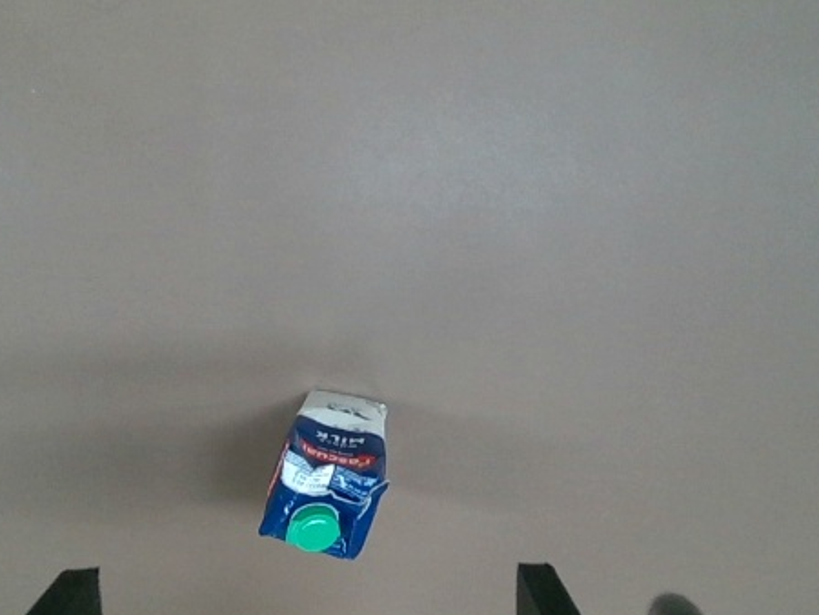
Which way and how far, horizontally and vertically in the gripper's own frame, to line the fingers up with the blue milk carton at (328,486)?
0.4 cm left, 8.1 cm down
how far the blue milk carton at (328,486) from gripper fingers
29.8 cm
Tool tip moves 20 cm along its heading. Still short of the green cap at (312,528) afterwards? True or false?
true
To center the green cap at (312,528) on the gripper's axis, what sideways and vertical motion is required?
1.5 cm left, 10.8 cm down
